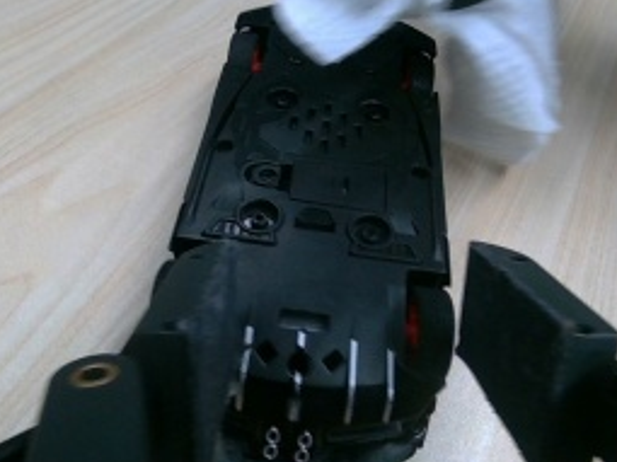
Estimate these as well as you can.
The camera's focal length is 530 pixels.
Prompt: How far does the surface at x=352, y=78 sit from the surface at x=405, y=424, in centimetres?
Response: Approx. 9.9 cm.

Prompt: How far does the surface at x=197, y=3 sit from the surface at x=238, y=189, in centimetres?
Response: Approx. 15.0 cm.

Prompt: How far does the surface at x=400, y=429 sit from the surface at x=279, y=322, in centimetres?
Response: Approx. 3.1 cm.

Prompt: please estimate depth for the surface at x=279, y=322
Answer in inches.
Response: Approx. 3.7 in.

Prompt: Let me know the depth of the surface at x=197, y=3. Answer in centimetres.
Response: Approx. 23.2 cm.

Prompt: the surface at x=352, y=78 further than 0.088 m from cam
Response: Yep.

